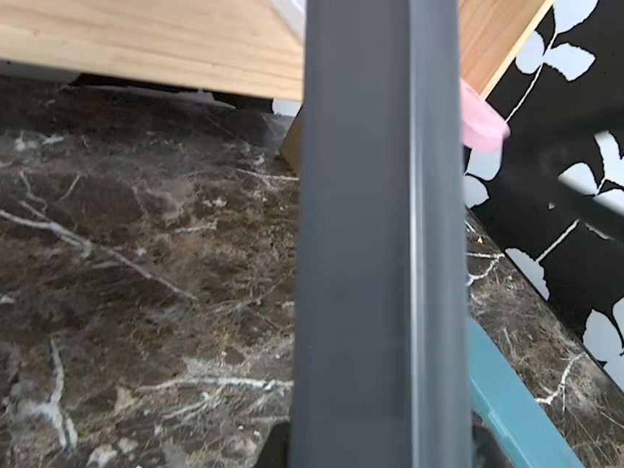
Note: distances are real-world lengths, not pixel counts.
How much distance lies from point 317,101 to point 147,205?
17.33 inches

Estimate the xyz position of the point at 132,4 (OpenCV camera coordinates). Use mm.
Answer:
(-93, -116, 268)

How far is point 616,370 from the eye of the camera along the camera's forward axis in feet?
2.390

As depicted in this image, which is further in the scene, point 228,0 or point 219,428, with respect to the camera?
point 219,428

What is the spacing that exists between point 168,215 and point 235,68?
9.54 inches

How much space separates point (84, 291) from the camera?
40.4 centimetres

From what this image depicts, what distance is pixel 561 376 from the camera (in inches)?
23.88

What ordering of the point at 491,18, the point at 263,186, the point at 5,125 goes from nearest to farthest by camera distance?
the point at 491,18 < the point at 5,125 < the point at 263,186

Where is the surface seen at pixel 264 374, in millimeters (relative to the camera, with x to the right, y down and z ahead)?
(-34, 102, 422)

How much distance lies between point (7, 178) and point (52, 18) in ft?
0.835

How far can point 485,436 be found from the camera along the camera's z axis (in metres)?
0.077

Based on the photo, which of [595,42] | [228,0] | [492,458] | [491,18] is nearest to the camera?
[492,458]

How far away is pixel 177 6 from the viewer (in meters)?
0.292

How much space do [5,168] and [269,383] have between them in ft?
0.893

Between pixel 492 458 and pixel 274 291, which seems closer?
pixel 492 458

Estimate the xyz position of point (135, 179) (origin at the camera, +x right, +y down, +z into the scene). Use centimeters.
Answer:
(-16.4, -5.3, 50.4)

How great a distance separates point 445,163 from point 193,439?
33.8cm

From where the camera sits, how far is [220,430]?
1.236 ft

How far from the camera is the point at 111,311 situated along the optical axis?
0.403m

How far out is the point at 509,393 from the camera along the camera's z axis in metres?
0.514

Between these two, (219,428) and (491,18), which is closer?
(219,428)

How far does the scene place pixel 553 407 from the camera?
1.829 feet

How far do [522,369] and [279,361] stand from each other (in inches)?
12.47
